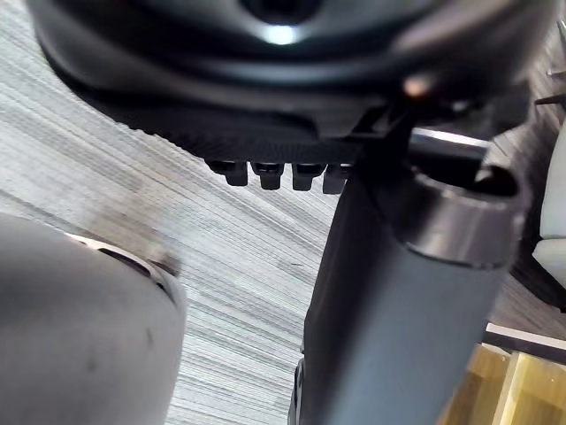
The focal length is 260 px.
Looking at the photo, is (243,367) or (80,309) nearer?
(80,309)

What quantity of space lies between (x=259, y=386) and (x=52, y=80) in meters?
0.70

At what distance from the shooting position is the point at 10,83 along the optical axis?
1.344 ft

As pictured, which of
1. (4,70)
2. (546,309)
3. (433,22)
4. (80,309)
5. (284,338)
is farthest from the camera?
(546,309)

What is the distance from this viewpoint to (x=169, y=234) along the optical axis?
1.664 feet

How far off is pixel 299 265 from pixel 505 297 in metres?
0.82

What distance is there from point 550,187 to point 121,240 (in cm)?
112.6

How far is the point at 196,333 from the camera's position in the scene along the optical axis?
532 millimetres

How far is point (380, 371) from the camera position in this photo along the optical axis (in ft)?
0.15

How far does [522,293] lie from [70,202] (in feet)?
4.49

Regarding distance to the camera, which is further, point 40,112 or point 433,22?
point 40,112

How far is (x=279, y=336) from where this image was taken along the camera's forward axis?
0.61 metres

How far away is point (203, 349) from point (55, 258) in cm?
43.0

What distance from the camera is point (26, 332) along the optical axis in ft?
0.41

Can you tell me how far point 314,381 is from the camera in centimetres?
5.4

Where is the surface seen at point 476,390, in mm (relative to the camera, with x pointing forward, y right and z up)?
(615, 427, -385)

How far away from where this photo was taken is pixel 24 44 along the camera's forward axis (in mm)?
416

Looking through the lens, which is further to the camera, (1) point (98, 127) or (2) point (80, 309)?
(1) point (98, 127)

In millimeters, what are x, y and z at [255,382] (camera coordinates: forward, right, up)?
(585, -86, -348)

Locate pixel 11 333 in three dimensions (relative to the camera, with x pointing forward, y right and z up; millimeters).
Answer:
(118, -129, -49)

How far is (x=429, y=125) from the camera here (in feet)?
0.14

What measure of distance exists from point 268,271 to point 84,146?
41.0 centimetres

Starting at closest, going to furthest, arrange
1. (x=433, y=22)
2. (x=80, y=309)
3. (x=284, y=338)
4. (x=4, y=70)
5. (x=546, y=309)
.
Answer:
(x=433, y=22), (x=80, y=309), (x=4, y=70), (x=284, y=338), (x=546, y=309)
